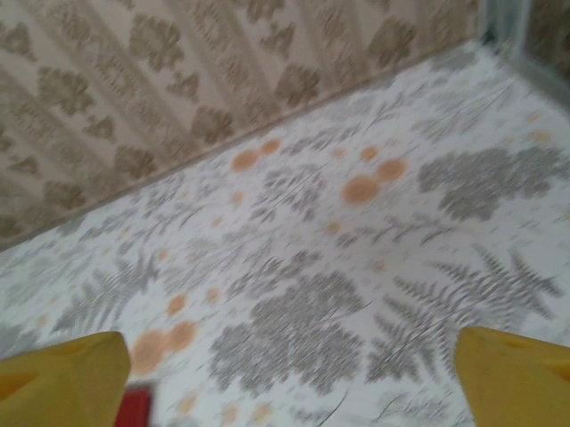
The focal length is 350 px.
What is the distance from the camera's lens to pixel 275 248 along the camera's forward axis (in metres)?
0.376

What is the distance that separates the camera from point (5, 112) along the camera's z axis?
45.9 centimetres

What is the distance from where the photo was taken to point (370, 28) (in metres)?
0.460

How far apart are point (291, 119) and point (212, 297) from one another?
0.277 metres

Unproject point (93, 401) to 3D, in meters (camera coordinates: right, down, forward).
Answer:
(-0.044, 0.043, 0.078)

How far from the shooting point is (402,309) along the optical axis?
0.290m

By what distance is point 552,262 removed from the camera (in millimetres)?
267

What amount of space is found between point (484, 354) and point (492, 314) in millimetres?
217

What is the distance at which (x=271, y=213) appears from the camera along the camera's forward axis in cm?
40.8

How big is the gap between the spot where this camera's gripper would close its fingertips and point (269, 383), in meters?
0.229

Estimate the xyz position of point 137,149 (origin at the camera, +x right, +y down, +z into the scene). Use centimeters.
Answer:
(-23.0, -9.9, 53.1)

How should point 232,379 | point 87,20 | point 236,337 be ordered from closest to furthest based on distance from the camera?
point 232,379, point 236,337, point 87,20

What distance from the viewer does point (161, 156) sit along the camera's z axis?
0.548 m

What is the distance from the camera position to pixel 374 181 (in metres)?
0.381

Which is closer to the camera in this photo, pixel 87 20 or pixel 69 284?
pixel 87 20

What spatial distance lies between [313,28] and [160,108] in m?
0.235

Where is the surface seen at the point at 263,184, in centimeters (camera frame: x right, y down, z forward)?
(-3.1, -3.6, 44.3)

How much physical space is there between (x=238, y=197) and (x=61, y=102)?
0.894 ft

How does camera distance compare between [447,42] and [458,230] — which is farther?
[447,42]

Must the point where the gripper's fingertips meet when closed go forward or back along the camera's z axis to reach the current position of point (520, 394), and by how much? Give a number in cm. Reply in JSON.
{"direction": "back", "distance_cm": 2.4}

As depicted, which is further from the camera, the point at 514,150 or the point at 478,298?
the point at 514,150

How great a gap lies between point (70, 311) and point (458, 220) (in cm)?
46.3

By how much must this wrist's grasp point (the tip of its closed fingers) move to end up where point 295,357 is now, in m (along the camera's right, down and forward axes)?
(0.005, 0.088, 0.205)

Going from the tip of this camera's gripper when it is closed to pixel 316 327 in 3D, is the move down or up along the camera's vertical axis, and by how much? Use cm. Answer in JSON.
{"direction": "down", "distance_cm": 6.6}

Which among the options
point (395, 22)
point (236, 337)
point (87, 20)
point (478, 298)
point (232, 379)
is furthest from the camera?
point (395, 22)

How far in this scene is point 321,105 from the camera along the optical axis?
0.493m

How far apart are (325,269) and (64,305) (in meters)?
0.352
